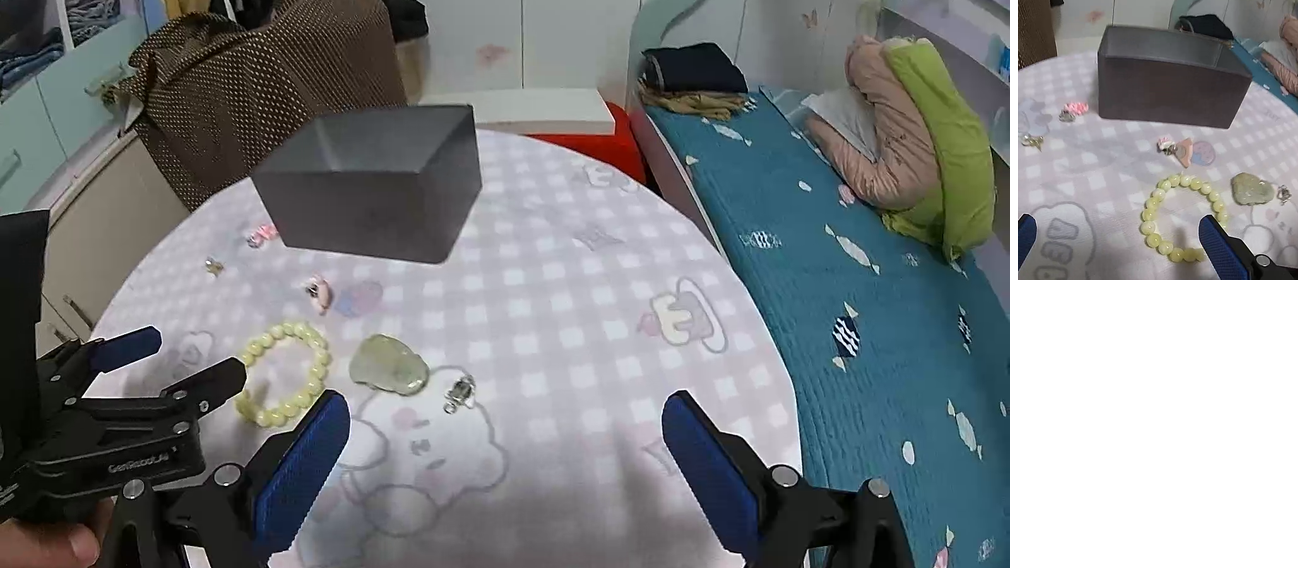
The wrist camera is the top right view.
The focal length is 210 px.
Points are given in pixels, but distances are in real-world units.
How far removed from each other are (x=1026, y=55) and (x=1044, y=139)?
0.504m

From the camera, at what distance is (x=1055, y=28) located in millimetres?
1030

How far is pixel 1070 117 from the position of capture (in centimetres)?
18.8

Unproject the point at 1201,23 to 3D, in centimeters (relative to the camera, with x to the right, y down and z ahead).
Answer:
(29.0, -69.7, 109.1)

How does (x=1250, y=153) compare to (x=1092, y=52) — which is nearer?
(x=1250, y=153)

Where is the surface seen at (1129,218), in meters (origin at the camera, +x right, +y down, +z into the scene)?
(-0.018, 0.055, 0.135)

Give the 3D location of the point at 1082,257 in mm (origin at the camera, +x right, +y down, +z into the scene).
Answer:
(-45, 75, 109)

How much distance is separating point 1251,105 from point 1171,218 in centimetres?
21.1

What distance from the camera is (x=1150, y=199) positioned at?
144mm

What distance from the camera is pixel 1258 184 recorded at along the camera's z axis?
0.555 ft

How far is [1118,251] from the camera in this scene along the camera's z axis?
118 mm

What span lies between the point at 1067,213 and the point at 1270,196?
171 millimetres

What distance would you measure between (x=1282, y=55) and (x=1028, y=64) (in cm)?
138.1

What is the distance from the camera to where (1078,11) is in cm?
101.4

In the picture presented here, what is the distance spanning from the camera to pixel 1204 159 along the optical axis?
18.7 cm

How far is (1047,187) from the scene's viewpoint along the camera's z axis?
0.137m

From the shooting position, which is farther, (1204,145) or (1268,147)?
(1268,147)

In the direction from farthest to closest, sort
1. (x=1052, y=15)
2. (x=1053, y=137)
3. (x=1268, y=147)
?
(x=1052, y=15) > (x=1268, y=147) > (x=1053, y=137)

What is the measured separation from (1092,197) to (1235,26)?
1.672m

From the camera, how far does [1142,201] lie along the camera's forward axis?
0.147 metres

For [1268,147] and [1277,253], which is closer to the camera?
[1277,253]

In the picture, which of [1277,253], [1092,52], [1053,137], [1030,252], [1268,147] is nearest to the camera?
[1030,252]

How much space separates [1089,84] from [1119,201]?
0.155m
